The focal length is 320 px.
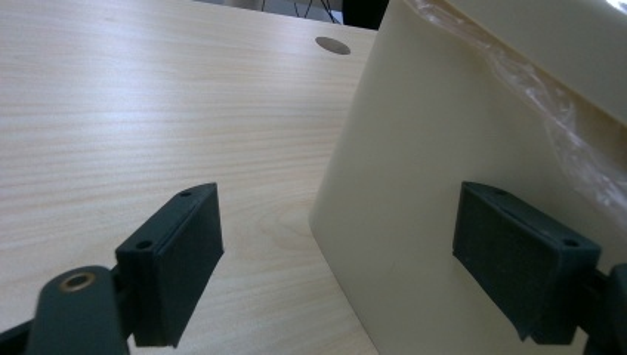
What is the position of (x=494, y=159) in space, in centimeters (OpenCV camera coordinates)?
(4.8, -0.5, 8.4)

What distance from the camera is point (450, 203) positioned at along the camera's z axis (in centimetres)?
9.6

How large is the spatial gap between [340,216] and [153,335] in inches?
4.26

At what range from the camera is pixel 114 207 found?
0.160 meters

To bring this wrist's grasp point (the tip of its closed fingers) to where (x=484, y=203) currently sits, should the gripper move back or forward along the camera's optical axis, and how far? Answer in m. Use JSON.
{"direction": "back", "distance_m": 0.034}

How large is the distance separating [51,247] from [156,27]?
0.249 metres

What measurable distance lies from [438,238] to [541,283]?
0.124 ft

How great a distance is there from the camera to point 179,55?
28.4 cm

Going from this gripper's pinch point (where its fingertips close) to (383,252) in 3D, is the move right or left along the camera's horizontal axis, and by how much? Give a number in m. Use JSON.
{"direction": "right", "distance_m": 0.021}

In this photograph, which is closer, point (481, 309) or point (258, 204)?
point (481, 309)

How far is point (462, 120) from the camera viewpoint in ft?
0.293

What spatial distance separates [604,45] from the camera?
0.065 meters

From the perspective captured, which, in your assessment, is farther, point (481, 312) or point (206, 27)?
point (206, 27)

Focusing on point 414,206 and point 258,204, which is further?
point 258,204

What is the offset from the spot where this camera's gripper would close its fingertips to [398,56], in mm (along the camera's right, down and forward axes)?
(21, -51, 5)

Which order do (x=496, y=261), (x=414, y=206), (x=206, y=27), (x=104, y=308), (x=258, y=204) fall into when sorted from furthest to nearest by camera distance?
(x=206, y=27)
(x=258, y=204)
(x=414, y=206)
(x=496, y=261)
(x=104, y=308)

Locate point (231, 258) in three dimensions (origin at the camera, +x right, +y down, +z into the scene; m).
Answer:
(-0.040, 0.041, 0.161)

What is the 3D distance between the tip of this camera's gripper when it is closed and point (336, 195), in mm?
50

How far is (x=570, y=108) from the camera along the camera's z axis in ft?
0.254

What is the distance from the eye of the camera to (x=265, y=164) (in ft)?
0.711

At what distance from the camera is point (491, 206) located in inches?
3.01

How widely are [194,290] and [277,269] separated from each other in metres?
0.090

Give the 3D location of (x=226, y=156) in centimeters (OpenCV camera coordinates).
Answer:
(-5.6, -1.4, 21.2)

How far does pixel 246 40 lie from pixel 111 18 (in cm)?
12.6

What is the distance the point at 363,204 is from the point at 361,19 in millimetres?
1411

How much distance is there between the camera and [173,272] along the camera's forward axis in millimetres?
68

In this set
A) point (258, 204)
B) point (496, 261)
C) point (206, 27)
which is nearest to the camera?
point (496, 261)
